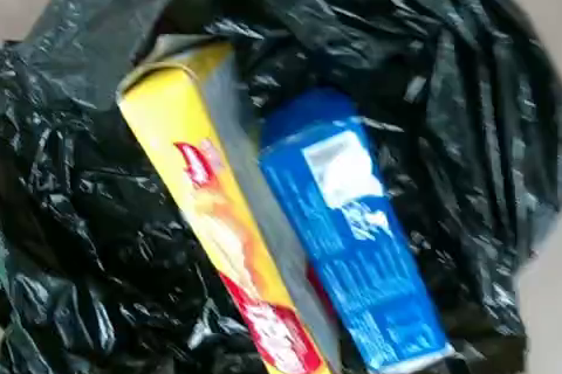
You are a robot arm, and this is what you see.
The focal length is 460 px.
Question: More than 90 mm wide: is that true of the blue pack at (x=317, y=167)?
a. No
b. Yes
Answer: a

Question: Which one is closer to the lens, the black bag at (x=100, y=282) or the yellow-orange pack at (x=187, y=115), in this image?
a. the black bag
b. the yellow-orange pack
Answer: b

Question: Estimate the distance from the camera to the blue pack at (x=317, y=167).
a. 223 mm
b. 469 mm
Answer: a

